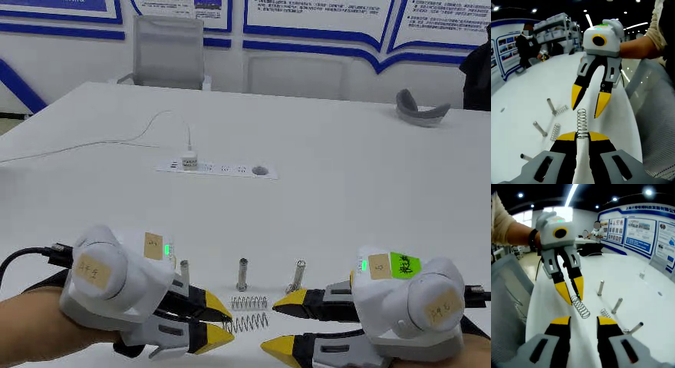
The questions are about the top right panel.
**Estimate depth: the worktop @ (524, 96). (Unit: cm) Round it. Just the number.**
35

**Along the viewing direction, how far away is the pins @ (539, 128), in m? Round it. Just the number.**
0.16

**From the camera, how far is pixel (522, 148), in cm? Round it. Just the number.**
14

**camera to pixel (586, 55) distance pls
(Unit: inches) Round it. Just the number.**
7

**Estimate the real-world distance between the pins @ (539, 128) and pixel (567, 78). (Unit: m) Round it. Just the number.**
0.35

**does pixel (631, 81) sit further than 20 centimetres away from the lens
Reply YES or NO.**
YES

